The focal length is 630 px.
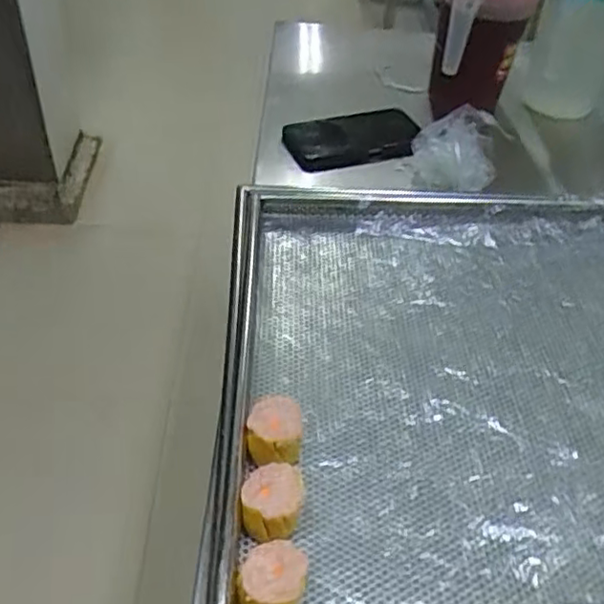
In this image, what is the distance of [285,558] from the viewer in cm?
34.3

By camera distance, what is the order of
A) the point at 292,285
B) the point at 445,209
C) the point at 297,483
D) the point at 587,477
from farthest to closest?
the point at 445,209, the point at 292,285, the point at 587,477, the point at 297,483

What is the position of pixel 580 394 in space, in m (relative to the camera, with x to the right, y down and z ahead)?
(0.217, 0.072, 0.482)

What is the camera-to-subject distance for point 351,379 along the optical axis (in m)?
0.482

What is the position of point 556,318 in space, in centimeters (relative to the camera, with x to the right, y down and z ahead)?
(22.4, 1.5, 54.5)

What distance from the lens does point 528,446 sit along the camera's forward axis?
0.443 metres

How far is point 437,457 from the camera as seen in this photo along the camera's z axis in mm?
434

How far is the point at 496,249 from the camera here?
603 millimetres

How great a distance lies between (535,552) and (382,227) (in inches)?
13.20

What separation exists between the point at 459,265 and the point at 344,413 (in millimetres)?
208

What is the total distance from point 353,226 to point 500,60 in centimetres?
34.7

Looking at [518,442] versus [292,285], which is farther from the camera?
[292,285]

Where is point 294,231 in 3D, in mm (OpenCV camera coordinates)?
(-7, -70, 622)

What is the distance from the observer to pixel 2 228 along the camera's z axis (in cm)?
184.9

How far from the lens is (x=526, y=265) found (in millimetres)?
591

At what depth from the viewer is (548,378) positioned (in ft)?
1.621

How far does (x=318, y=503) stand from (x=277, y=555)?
2.48 inches

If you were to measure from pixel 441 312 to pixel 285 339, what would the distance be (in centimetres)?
14.1

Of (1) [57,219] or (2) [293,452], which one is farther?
(1) [57,219]

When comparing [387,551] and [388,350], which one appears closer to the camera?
[387,551]

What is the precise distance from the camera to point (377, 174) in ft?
2.390

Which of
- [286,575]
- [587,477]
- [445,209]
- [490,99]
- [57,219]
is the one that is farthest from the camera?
[57,219]

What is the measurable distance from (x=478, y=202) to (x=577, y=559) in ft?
1.202
